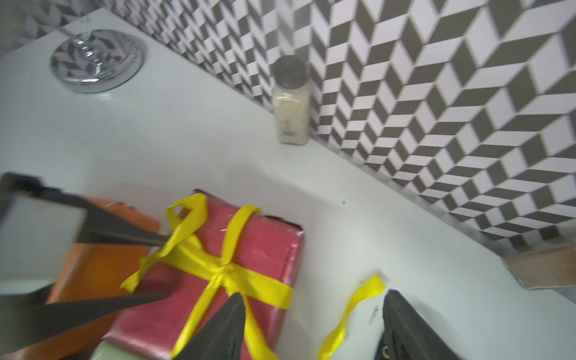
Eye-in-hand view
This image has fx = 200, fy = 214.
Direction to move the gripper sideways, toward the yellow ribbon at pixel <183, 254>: left.
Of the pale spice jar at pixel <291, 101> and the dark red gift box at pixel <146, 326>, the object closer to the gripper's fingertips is the dark red gift box.
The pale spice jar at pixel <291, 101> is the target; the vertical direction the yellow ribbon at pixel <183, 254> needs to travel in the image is up.
